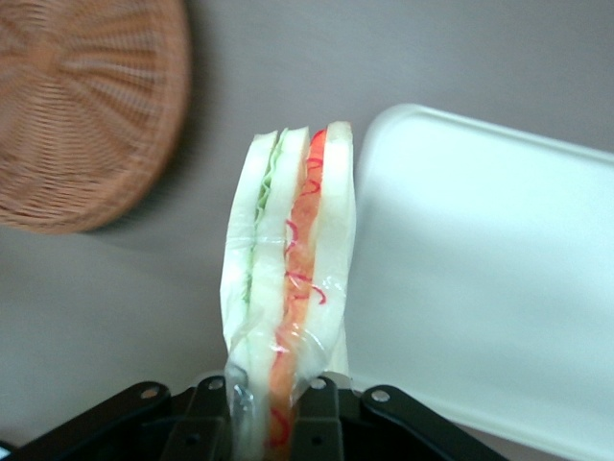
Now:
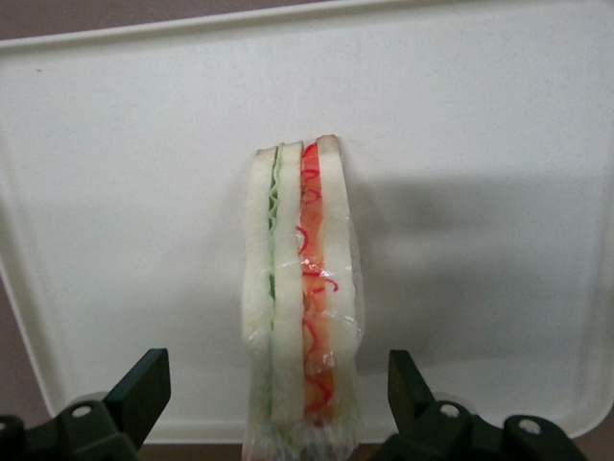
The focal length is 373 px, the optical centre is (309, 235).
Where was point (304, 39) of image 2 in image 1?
out of view
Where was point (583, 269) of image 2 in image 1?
out of view
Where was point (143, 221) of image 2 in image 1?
[459, 251]
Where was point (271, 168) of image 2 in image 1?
moved
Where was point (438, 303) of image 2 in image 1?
out of view
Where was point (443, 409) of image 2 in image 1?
on the gripper
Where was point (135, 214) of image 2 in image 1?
[456, 245]
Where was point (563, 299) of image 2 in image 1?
out of view
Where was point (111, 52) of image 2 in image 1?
[507, 142]
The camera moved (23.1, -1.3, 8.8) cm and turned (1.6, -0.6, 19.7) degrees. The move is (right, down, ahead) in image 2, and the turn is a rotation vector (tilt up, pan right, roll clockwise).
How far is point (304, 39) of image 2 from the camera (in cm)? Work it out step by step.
Same point in image 1: out of view, so can't triangulate
Depth: about 18.9 cm
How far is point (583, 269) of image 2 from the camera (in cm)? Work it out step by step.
Same point in image 1: out of view, so can't triangulate
Depth: about 21.0 cm
